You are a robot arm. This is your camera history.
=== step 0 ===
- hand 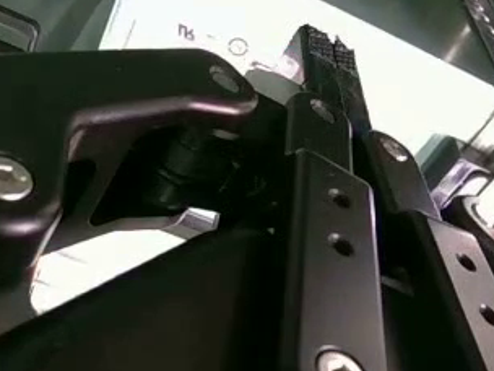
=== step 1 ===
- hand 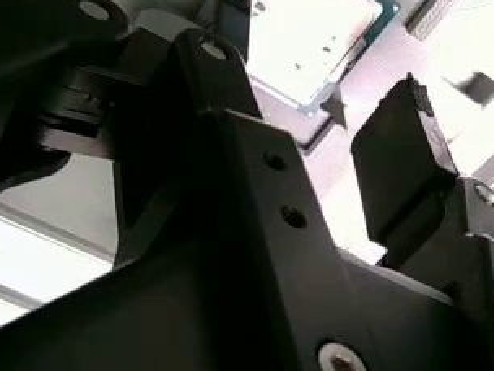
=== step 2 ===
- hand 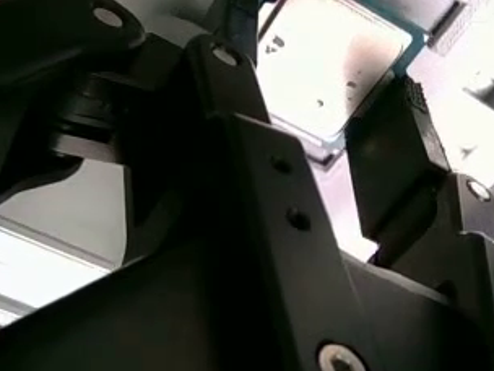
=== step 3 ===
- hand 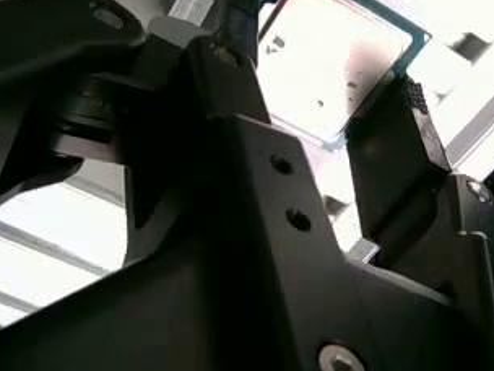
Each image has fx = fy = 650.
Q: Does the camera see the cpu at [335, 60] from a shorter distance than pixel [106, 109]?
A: no
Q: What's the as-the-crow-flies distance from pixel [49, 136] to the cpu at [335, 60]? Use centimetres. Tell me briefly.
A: Roughly 7.2 centimetres.
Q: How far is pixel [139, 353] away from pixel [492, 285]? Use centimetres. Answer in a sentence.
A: It comes to 5.6 centimetres.
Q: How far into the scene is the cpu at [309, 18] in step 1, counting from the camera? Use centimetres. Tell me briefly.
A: Roughly 15.3 centimetres from the viewpoint.
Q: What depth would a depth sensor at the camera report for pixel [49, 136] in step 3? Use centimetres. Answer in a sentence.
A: It's about 10.7 centimetres away.
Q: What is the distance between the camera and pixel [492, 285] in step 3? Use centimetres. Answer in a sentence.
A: Pixel [492, 285] in step 3 sits about 9.6 centimetres away.
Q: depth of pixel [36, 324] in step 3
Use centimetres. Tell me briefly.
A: 6.6 centimetres, roughly.
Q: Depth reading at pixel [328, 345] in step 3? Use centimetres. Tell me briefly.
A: Close to 7.0 centimetres.
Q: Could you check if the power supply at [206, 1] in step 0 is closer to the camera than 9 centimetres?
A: no
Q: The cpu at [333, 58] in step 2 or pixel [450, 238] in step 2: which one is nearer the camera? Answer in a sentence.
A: Pixel [450, 238] in step 2 is nearer.
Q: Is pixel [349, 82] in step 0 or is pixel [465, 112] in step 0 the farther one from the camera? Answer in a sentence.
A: The more distant is pixel [465, 112] in step 0.
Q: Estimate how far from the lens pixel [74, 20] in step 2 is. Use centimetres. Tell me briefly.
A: 10.5 centimetres or so.
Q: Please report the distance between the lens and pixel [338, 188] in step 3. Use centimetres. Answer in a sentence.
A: It's 24.7 centimetres away.
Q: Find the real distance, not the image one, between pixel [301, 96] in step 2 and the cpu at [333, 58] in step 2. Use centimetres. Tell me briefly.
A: Best guess: 1.2 centimetres.
